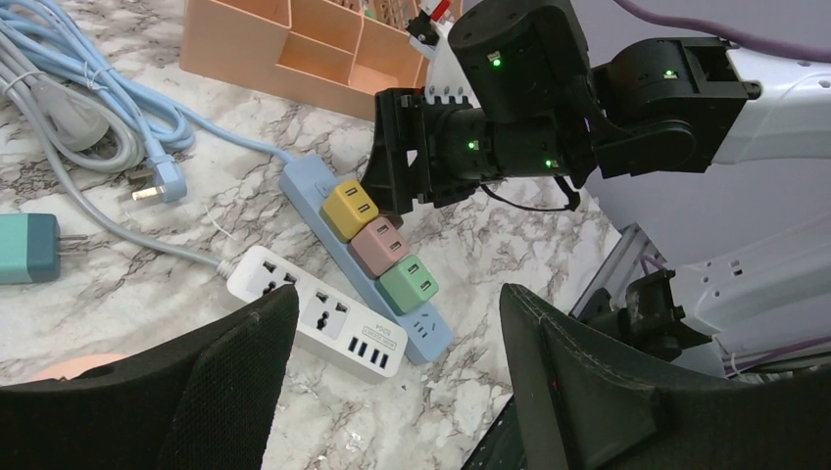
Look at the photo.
### How should the gripper move sideways to line up with the teal plug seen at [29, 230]: to the left or to the right?
(A) left
(B) right
(A) left

### Which direction, right or left, would a robot push the pink charger to get it to the teal plug?
(A) left
(B) right
(A) left

### Is it true that advancing the gripper 10 centimetres would make its fingertips overshoot the pink charger?
(A) No
(B) Yes
(A) No

